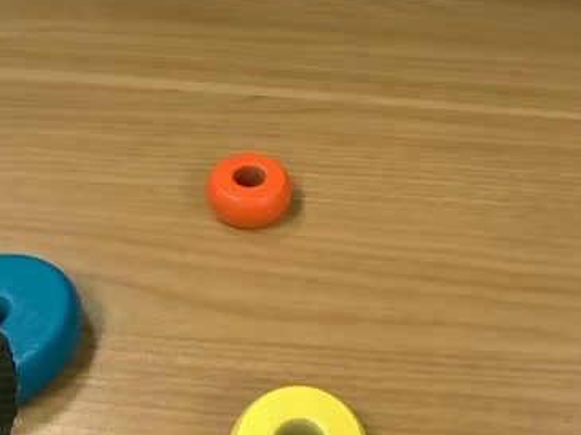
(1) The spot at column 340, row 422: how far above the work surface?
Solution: It's 22 millimetres up.
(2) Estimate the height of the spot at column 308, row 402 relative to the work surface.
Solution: Its height is 21 millimetres.
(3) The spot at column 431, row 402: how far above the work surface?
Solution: Its height is 0 millimetres.
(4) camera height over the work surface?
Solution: It's 227 millimetres up.
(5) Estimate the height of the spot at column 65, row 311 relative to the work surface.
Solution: Its height is 21 millimetres.
